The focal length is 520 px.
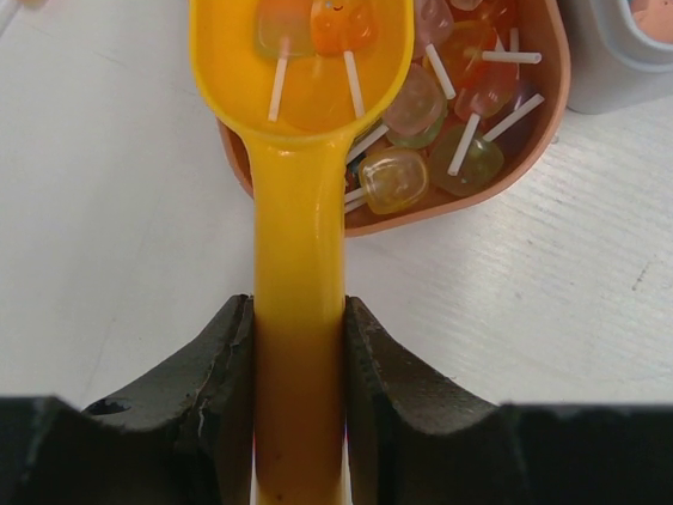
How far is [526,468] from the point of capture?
0.033m

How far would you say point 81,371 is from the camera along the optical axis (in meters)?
0.226

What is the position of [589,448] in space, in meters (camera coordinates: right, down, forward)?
(0.016, 0.012, 0.033)

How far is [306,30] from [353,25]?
0.043ft

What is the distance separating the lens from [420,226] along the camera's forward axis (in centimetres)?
19.4

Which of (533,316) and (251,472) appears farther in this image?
(533,316)

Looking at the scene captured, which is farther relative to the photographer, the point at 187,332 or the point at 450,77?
the point at 187,332

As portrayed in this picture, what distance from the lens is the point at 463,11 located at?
0.164m

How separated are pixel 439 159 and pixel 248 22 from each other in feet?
0.229

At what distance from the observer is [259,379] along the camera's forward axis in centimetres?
12.1

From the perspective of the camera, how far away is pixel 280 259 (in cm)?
12.3

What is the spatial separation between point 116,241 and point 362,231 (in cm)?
12.1

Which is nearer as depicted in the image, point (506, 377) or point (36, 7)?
point (506, 377)

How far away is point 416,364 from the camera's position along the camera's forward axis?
97 mm

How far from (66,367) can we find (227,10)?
175mm

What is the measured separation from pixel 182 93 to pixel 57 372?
5.39 inches

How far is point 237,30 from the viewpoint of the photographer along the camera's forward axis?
137 millimetres

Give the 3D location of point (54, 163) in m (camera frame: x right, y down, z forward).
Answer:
(-0.125, -0.039, 0.221)

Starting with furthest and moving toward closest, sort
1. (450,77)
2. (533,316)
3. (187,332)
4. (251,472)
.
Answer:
(187,332) → (533,316) → (450,77) → (251,472)

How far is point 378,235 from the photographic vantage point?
0.197 metres

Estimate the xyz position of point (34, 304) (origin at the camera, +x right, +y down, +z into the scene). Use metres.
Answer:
(-0.138, 0.024, 0.229)

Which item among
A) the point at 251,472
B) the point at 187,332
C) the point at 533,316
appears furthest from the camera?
the point at 187,332

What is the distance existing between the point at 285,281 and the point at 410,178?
0.065 metres
